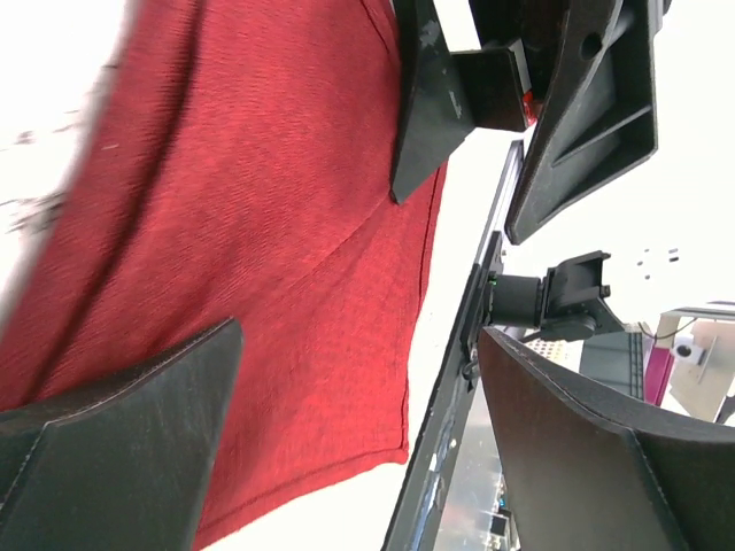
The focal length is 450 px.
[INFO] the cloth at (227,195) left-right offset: 0.04 meters left.
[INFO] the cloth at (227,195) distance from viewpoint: 0.15 meters.
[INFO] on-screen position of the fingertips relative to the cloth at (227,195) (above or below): Below.
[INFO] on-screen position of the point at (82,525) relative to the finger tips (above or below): Below.
